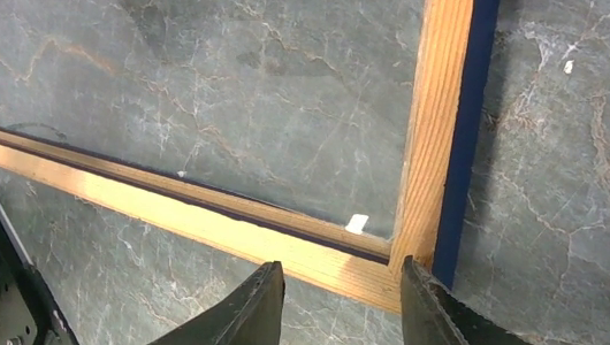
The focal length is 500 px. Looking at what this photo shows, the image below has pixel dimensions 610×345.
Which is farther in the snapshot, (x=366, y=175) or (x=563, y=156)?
(x=366, y=175)

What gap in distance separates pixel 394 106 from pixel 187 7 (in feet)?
0.403

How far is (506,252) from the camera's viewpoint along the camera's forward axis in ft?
0.490

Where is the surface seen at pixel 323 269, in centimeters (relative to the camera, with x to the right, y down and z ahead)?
(0.7, 3.5, 17.5)

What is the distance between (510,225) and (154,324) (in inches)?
7.96

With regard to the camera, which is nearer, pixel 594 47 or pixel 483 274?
pixel 594 47

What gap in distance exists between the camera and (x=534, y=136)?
14.4 centimetres

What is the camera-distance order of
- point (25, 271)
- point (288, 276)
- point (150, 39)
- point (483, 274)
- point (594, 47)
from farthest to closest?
point (25, 271), point (150, 39), point (288, 276), point (483, 274), point (594, 47)

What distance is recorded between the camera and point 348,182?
7.38 inches

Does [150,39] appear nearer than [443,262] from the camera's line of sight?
No

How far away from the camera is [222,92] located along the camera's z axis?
0.231m

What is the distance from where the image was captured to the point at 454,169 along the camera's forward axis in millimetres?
148

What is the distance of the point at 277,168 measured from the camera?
0.210 m

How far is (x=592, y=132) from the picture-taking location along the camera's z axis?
0.134 metres

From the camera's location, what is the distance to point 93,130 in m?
0.302

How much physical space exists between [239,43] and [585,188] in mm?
151

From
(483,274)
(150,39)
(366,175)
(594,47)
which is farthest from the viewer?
(150,39)

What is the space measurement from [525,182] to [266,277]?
0.083m

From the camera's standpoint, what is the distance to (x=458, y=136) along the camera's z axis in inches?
5.74

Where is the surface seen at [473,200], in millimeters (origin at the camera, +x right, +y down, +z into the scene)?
(54, 9, 156)

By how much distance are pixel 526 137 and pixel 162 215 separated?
16.6cm

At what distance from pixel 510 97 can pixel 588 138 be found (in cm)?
2.6

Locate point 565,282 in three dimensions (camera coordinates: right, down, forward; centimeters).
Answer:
(7.7, 3.2, 13.8)
